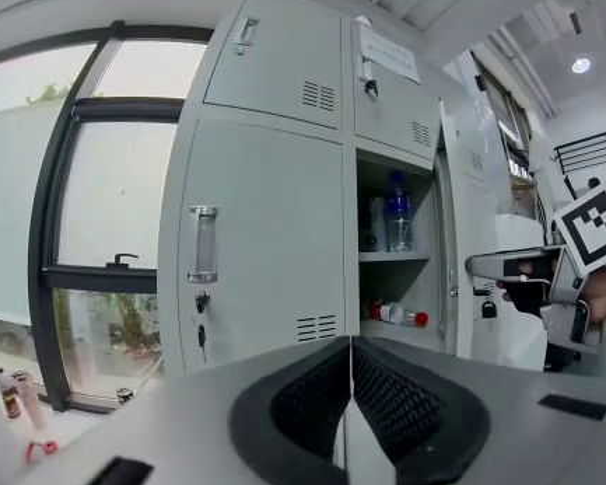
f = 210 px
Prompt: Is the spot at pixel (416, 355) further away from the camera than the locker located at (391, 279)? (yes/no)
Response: no

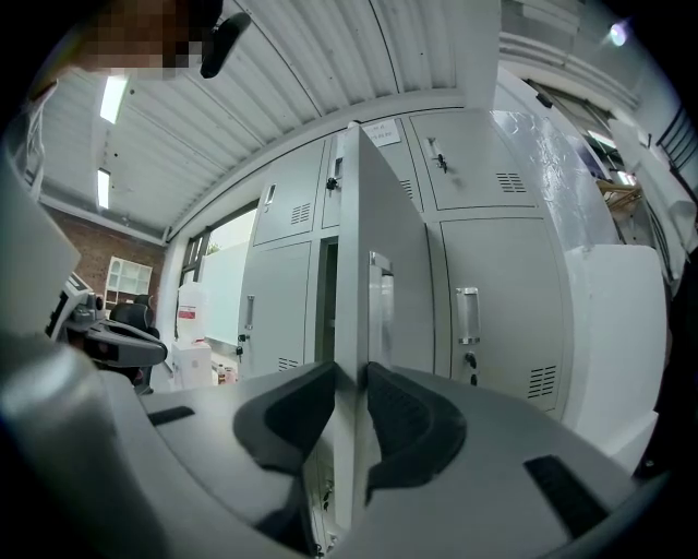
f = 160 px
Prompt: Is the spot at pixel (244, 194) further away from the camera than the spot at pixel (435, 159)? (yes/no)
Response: yes

